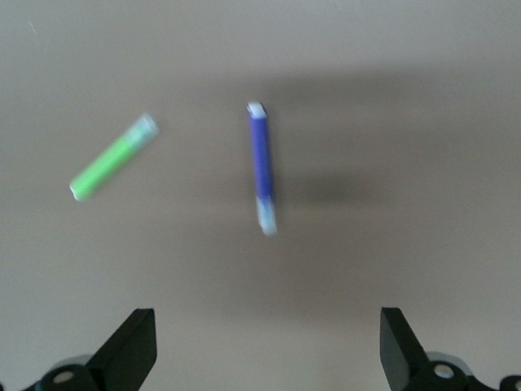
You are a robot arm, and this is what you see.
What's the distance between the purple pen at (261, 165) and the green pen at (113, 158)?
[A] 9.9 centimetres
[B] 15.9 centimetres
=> B
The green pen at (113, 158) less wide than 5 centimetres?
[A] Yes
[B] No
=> A
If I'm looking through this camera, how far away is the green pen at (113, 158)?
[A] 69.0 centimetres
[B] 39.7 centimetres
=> B
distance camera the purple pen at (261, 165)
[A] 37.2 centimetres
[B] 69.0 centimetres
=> A
